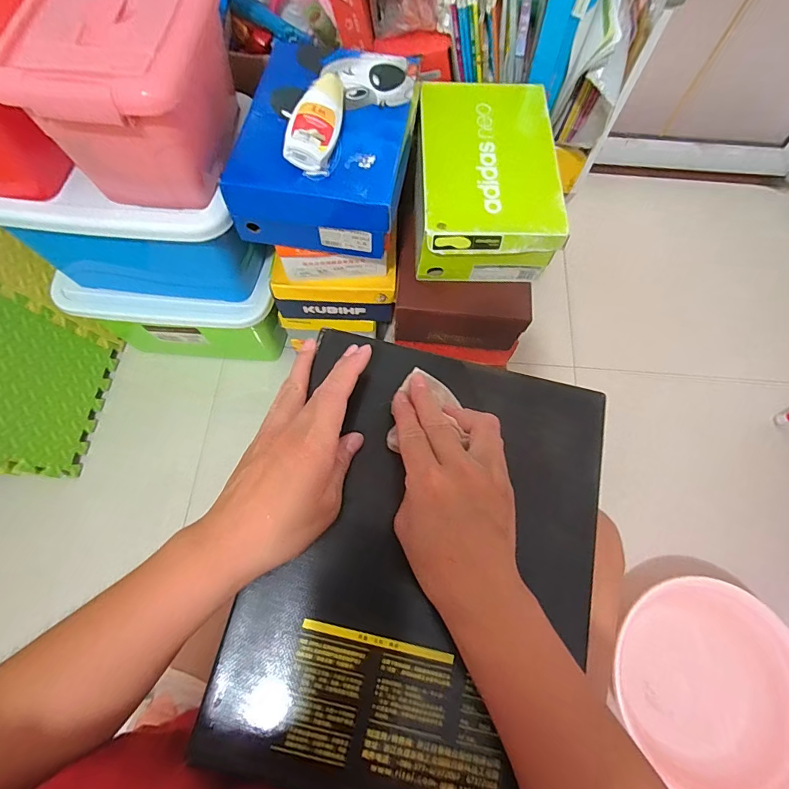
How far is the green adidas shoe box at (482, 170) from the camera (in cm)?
65.1
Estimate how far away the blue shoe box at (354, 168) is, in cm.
59.2
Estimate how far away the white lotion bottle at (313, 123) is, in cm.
52.7
